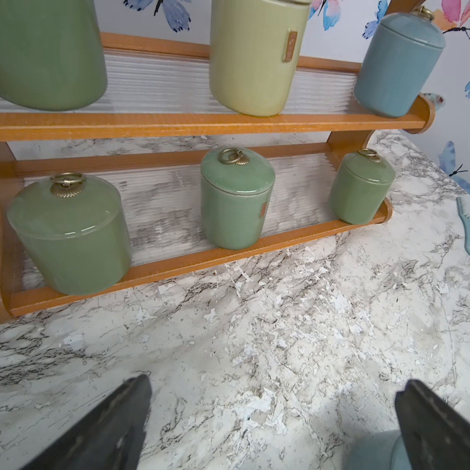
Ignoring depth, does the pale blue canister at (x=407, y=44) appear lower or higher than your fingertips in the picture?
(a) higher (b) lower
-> a
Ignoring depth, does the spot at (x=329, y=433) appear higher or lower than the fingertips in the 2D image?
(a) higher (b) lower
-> b
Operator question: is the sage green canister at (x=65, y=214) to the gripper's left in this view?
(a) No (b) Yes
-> b
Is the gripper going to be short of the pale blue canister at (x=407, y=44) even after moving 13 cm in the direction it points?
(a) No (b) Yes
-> b
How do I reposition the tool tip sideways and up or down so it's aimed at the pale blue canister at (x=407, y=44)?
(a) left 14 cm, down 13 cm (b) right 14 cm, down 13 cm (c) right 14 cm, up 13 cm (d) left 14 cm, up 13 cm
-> c
